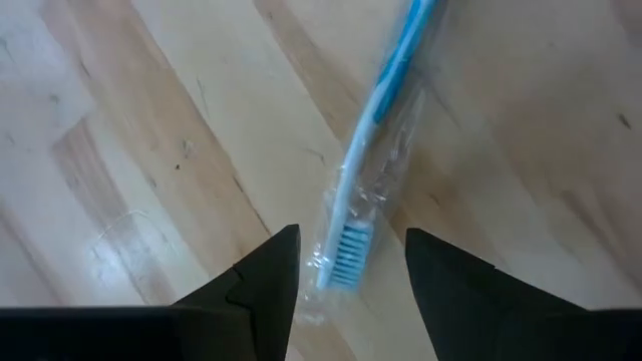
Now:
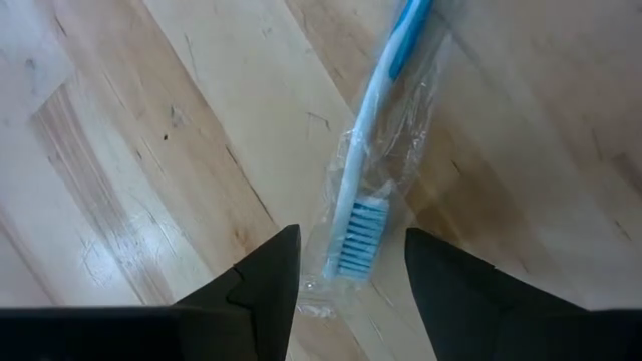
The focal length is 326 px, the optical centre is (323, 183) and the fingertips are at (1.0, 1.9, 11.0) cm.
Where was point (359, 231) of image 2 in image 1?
[349, 250]
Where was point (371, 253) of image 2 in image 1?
[359, 269]
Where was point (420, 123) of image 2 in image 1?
[401, 160]
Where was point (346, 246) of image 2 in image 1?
[337, 262]
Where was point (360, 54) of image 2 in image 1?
[350, 101]
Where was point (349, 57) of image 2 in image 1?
[340, 103]
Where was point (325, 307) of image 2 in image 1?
[319, 316]
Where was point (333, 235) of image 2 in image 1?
[326, 253]
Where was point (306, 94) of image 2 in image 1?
[303, 133]
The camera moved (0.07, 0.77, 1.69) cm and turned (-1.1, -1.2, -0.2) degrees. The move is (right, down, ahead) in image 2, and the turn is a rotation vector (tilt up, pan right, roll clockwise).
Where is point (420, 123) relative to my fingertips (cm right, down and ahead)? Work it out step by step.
Match in image 1: (401, 160)
Lens distortion: small
Without the rotation = (401, 160) rotated by (1.1, 1.2, 0.2) degrees = (408, 154)
Parallax in y = 154 - 123 = 31 px
Pixels from centre = 154 - 183 = -29 px
Depth = (focal length * move down - pixels from centre * move ahead) / parallax = (326 * 0.77 - (-29) * 1.69) / 31 = (251.02 - (-49.01)) / 31 = 300.03 / 31 = 9.7 cm
Right of the camera = (x - centre x) * depth / focal length = (420 - 323) * 9.7 / 326 = 2.9 cm
Down from the camera = (y - centre y) * depth / focal length = (123 - 183) * 9.7 / 326 = -1.8 cm
Offset = (right, down, depth) - fingertips = (2.9, -1.8, 9.7) - (1.0, 1.9, 11.0) = (1.9, -3.7, -1.3) cm
Is that point where the fingertips would close? no
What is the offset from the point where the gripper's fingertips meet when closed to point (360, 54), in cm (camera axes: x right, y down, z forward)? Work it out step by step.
Match in image 1: (350, 101)
Lens distortion: small
Without the rotation = (350, 101) rotated by (1.1, 1.2, 0.2) degrees = (357, 94)
Parallax in y = 94 - 54 = 40 px
Pixels from centre = 94 - 183 = -89 px
Depth = (focal length * move down - pixels from centre * move ahead) / parallax = (326 * 0.77 - (-89) * 1.69) / 40 = (251.02 - (-150.41)) / 40 = 401.43 / 40 = 10.0 cm
Right of the camera = (x - centre x) * depth / focal length = (360 - 323) * 10.0 / 326 = 1.1 cm
Down from the camera = (y - centre y) * depth / focal length = (54 - 183) * 10.0 / 326 = -4.0 cm
Offset = (right, down, depth) - fingertips = (1.1, -4.0, 10.0) - (1.0, 1.9, 11.0) = (0.1, -5.9, -1.0) cm
Is that point where the fingertips would close? no
